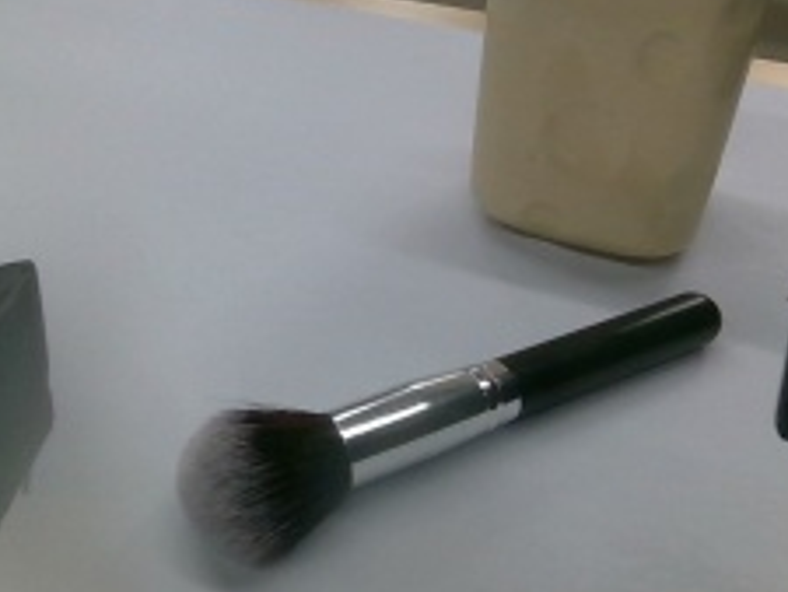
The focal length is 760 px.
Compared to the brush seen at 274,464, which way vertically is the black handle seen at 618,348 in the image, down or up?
up
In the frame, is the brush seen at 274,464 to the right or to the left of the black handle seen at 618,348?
left
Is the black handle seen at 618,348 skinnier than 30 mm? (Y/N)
Y
